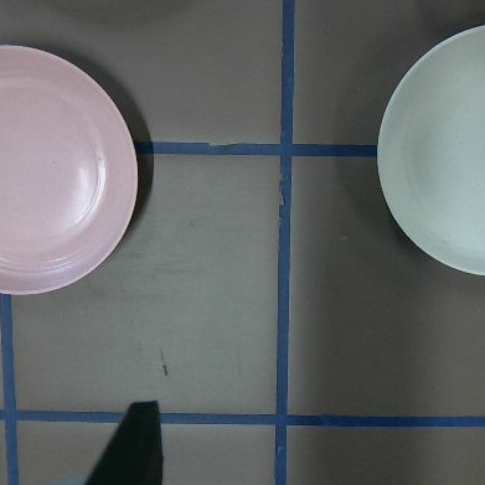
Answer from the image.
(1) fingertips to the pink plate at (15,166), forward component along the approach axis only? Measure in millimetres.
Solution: 332 mm
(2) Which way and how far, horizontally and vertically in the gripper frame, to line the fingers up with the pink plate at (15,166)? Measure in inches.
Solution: left 9.6 in, up 2.1 in
